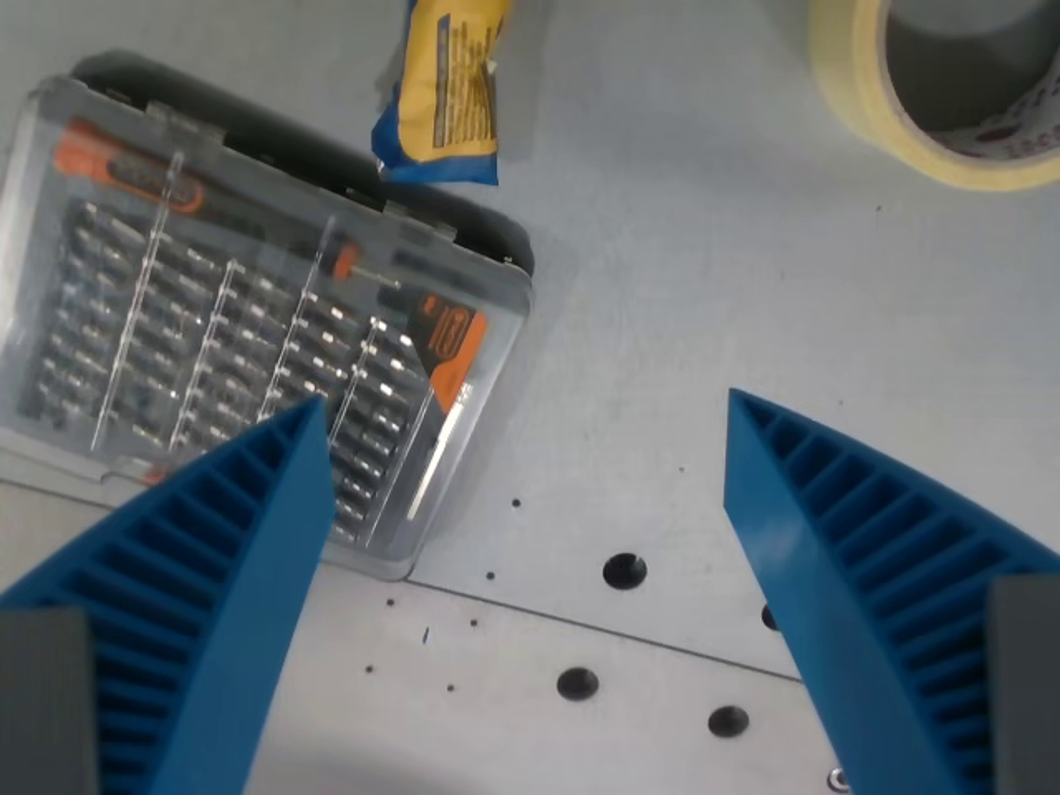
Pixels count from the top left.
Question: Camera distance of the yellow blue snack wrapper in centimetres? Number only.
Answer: 30.8

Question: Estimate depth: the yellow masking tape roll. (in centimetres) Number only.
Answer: 30.5

